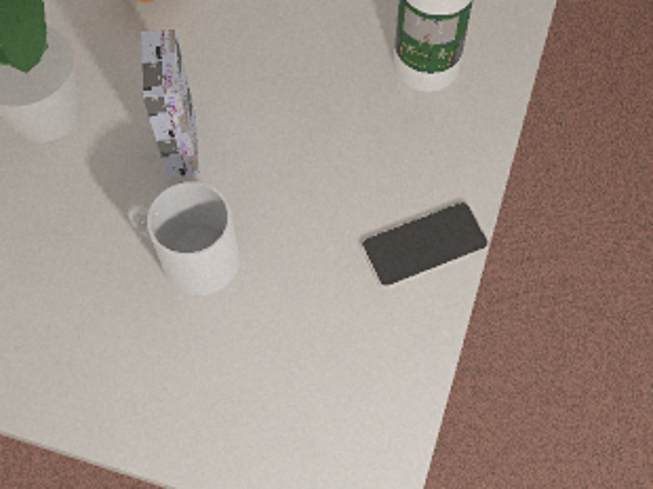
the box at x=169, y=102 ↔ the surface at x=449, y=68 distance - 15 inches
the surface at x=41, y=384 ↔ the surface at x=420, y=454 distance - 17 inches
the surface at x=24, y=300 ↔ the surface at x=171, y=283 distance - 7 inches
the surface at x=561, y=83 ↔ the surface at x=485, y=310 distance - 25 inches
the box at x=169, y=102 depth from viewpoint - 41 inches
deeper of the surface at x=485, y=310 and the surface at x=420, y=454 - the surface at x=485, y=310
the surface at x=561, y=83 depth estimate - 91 inches
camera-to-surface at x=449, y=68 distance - 47 inches
